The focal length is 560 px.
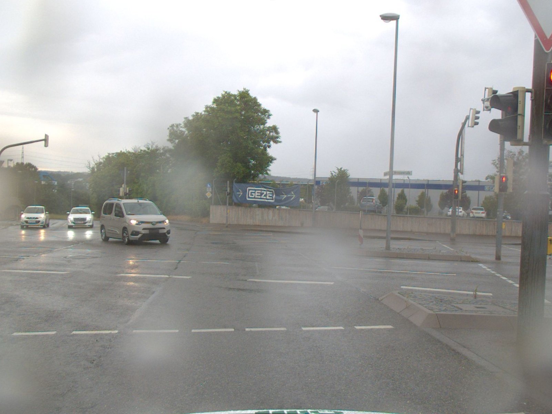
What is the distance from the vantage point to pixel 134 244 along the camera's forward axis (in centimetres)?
2222

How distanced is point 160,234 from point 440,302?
53.8ft

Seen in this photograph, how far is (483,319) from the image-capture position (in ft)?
24.6

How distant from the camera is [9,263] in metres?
15.0

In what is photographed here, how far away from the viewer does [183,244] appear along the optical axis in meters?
22.5

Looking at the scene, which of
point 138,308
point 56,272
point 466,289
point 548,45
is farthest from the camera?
point 56,272

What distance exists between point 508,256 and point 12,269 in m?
15.9

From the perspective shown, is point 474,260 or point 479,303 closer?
point 479,303

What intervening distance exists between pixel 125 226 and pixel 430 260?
39.4 feet

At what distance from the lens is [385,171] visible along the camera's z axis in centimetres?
2075

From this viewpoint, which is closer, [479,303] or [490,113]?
[490,113]

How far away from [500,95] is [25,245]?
777 inches

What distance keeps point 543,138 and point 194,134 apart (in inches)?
1860

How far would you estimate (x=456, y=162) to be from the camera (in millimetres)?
31420

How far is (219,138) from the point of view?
49771mm

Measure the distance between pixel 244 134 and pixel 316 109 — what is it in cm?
1016

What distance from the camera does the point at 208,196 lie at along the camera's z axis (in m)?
47.5

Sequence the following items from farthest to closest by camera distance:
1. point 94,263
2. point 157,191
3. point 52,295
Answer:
point 157,191, point 94,263, point 52,295

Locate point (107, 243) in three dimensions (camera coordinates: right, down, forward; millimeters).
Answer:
(-6997, 1437, 22983)

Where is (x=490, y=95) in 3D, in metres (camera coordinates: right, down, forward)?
(2.54, -1.26, 6.62)

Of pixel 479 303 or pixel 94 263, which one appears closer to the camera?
pixel 479 303

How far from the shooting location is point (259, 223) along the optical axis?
4325 centimetres

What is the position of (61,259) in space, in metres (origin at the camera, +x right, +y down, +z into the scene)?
(-6.29, 1.45, 16.23)
